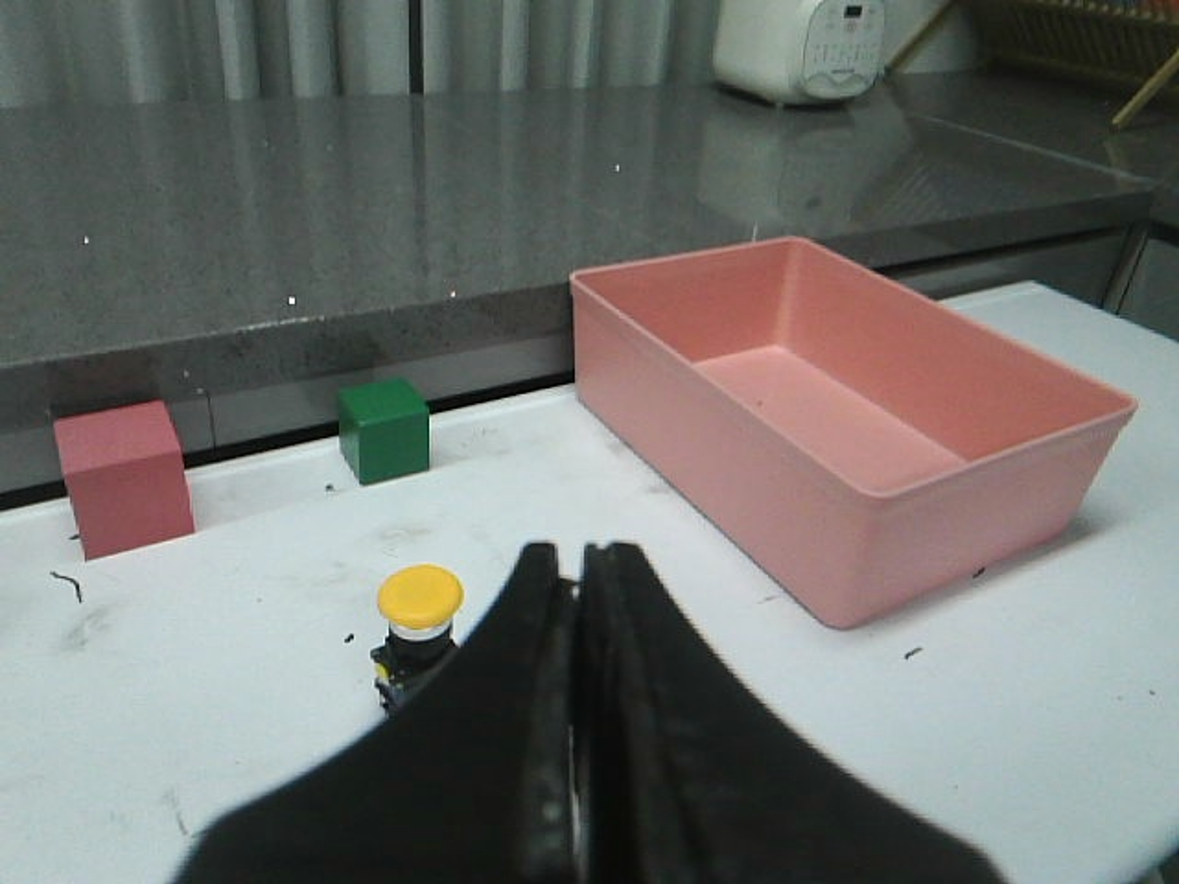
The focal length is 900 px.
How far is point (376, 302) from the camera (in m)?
0.624
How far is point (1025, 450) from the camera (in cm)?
50.8
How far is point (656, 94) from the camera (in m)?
1.312
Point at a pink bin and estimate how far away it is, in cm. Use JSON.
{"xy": [874, 442], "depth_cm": 69.3}
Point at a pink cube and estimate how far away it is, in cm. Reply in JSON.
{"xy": [120, 452], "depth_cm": 50.9}
